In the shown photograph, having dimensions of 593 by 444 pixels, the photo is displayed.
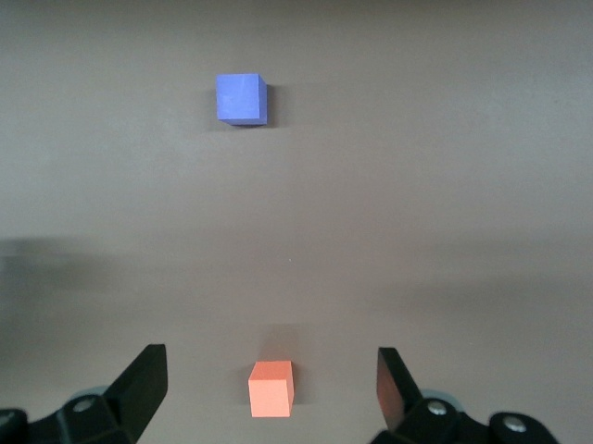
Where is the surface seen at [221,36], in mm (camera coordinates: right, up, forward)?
(-116, 282, 536)

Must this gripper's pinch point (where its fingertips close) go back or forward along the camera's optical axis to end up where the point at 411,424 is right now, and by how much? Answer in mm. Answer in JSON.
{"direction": "back", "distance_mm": 65}

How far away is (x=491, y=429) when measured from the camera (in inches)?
3.82

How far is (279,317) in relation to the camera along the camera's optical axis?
59.3 cm

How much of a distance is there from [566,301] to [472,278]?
14.8 cm

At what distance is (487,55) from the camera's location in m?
0.509

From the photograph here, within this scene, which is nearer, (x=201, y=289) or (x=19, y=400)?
(x=201, y=289)

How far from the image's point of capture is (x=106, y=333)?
2.044ft

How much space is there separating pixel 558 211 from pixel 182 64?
2.005 feet

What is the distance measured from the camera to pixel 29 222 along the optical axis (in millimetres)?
604

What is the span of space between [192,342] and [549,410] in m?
0.599

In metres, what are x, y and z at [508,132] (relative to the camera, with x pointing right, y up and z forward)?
(0.307, 0.133, 0.521)

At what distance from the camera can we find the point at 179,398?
0.630 m

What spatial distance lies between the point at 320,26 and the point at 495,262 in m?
0.444

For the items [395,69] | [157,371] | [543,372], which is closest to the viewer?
[157,371]

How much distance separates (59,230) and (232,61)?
1.324 feet

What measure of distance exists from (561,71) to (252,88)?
1.436 feet

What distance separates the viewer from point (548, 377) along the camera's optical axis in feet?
1.868

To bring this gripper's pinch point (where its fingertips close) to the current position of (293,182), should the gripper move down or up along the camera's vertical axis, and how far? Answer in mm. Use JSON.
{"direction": "up", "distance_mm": 123}

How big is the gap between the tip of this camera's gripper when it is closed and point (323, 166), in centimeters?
41.7

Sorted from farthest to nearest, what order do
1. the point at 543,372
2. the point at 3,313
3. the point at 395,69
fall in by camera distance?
the point at 3,313, the point at 543,372, the point at 395,69

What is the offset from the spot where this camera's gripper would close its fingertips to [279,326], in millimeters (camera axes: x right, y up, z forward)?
(-22, -113, 432)

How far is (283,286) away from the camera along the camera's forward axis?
0.584 metres

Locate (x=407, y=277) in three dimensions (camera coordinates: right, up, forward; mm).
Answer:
(171, -86, 565)

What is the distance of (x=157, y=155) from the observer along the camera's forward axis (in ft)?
1.870

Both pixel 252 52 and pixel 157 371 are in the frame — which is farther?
pixel 252 52

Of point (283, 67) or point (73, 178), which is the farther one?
point (73, 178)
